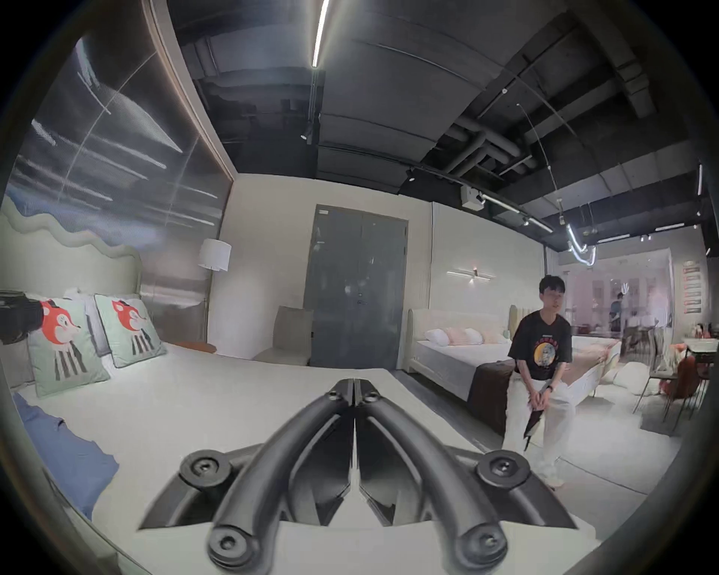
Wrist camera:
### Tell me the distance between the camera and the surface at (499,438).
1.12 meters

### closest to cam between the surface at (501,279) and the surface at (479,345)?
the surface at (479,345)

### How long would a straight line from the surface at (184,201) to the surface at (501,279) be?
5.10 meters

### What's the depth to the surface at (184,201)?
1.60 meters

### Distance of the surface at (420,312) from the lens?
3.00 meters

